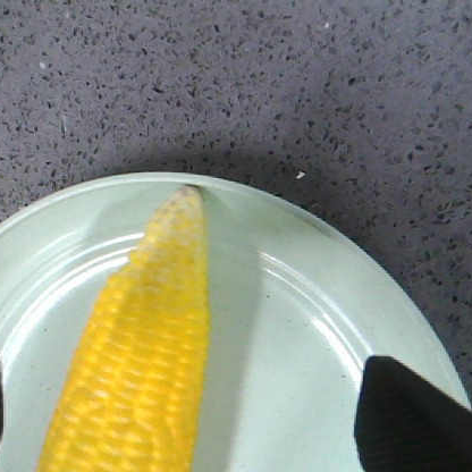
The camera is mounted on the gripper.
- the corn cob near (112, 471) left-right relation to gripper: Left.
- TCP vertical move in camera frame for the corn cob near (112, 471): Down.
- gripper advance needed to reach the corn cob near (112, 471): 23 mm.
